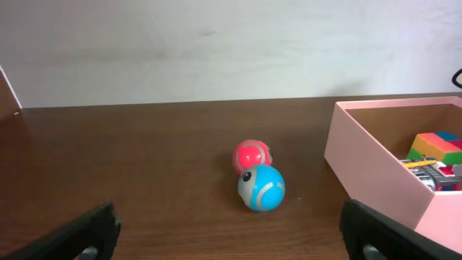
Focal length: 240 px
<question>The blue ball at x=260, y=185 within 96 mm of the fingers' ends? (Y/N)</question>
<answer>N</answer>
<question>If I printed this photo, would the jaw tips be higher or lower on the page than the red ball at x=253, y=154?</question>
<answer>lower</answer>
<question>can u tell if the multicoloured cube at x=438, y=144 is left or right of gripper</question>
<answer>right</answer>
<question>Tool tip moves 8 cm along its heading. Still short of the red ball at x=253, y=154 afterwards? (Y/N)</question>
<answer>Y</answer>
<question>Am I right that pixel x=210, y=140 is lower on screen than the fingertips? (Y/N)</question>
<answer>N</answer>
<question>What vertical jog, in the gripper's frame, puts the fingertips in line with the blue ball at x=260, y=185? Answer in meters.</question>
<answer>down by 0.107 m</answer>
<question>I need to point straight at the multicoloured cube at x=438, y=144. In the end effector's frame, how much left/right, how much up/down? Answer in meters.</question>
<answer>right by 0.300 m and down by 0.094 m</answer>
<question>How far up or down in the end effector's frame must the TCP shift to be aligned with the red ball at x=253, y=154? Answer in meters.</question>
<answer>down by 0.103 m</answer>
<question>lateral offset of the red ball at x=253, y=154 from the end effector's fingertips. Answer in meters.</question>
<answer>right by 0.030 m</answer>
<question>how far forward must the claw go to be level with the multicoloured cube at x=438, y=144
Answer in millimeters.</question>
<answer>approx. 222 mm</answer>
